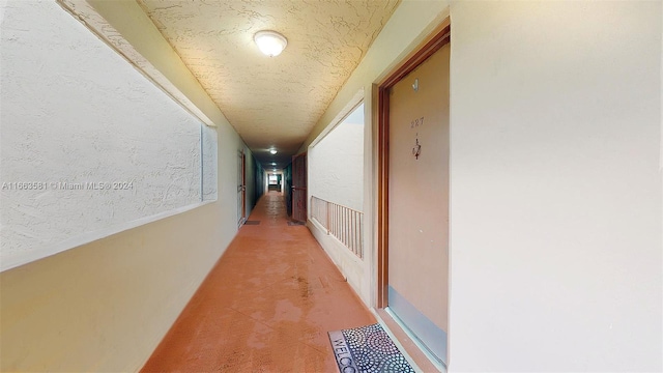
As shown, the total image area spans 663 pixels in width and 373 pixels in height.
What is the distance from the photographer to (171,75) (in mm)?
1737

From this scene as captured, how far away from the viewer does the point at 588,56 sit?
56cm

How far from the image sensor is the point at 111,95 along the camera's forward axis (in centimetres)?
134

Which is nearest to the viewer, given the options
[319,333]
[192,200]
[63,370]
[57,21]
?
[63,370]

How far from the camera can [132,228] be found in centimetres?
130

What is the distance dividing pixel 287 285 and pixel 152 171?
1685mm

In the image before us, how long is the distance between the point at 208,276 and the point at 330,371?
1.96 meters

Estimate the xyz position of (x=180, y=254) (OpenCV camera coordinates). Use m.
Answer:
(-1.36, 0.61, 1.97)

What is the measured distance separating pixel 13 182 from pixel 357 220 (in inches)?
111

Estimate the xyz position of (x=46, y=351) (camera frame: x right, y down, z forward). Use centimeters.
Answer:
(-108, 63, 83)

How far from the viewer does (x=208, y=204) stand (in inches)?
108

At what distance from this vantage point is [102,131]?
50.1 inches

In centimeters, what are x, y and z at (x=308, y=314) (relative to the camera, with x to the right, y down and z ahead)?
(-20, 110, 188)

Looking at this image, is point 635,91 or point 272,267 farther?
point 272,267

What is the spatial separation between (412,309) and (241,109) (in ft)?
10.6

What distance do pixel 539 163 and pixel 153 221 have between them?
210cm

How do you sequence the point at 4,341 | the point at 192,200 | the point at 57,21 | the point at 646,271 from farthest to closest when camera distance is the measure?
the point at 192,200 > the point at 57,21 > the point at 4,341 > the point at 646,271

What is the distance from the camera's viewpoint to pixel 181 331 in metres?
1.66

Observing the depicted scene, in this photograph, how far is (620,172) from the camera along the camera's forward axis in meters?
0.52

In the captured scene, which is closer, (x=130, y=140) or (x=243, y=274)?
(x=130, y=140)

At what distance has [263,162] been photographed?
11469 millimetres

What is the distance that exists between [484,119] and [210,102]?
3.00m

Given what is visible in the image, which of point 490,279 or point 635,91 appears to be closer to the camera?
point 635,91
